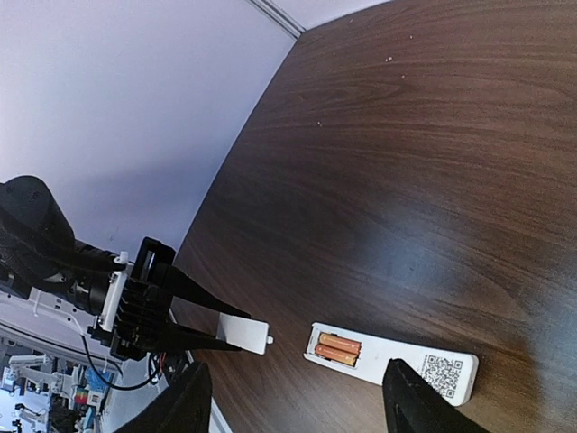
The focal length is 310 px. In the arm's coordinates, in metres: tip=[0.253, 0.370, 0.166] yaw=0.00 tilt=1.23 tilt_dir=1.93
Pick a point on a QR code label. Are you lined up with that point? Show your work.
QR code label: at (442, 372)
Spot straight below the gripper: (440, 382)
Gap right in the image ~ 0.002 m
Gap up in the image ~ 0.006 m
Image right, in the arm's axes = (cos(yaw), sin(yaw)) = (cos(0.00), sin(0.00)) = (1.000, 0.000)
Image up, in the arm's axes = (-sin(yaw), cos(yaw)) = (0.000, 1.000)
Move = gap right * image right + gap up * image up = 0.002 * (1.000, 0.000) + 0.006 * (0.000, 1.000) = (0.002, 0.006) m
Target = tip + move = (0.253, 0.370) + (0.002, 0.006) = (0.255, 0.376) m
Length of the move = sqrt(0.002**2 + 0.006**2) = 0.006 m
Lined up (within 0.02 m)? 0.006 < 0.02, so yes
